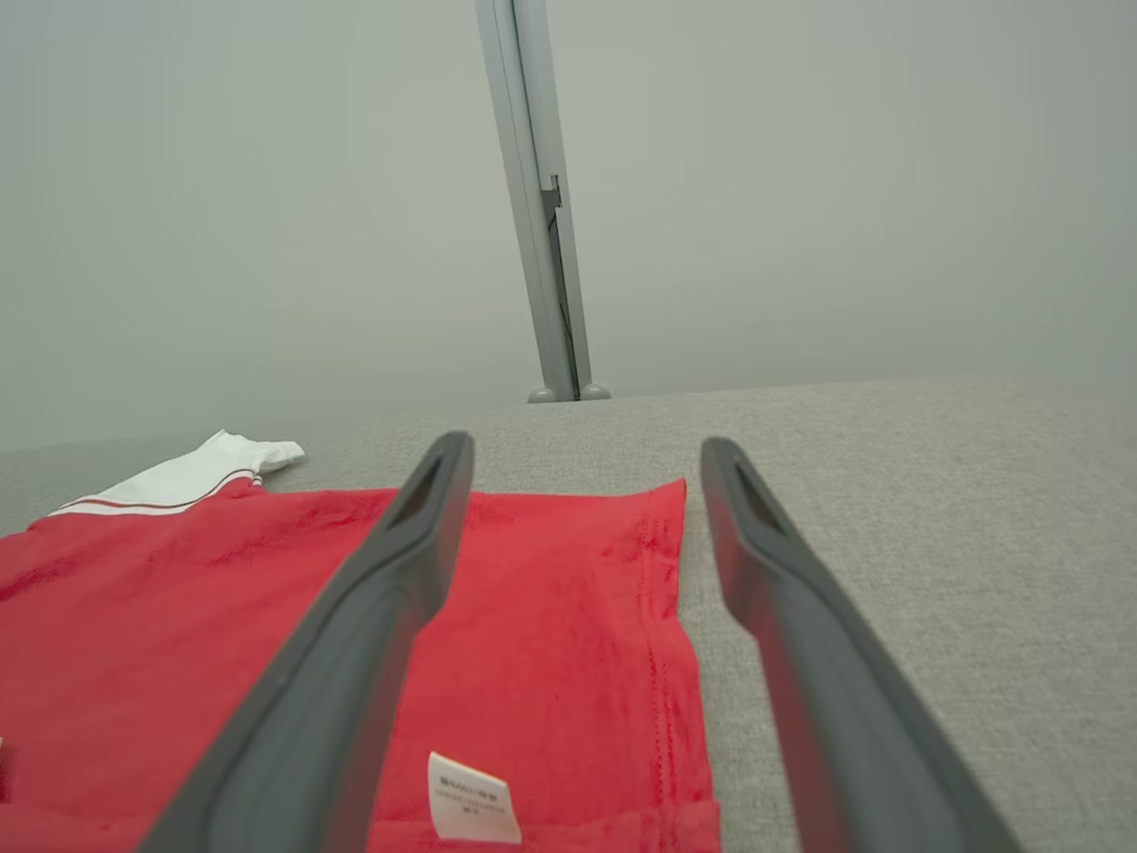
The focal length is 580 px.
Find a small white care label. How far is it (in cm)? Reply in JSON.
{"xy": [468, 795], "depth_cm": 16.2}
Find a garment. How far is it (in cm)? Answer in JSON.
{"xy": [100, 629], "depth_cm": 26.9}
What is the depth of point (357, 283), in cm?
72.0
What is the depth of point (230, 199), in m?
0.69
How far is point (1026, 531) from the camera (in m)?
0.27
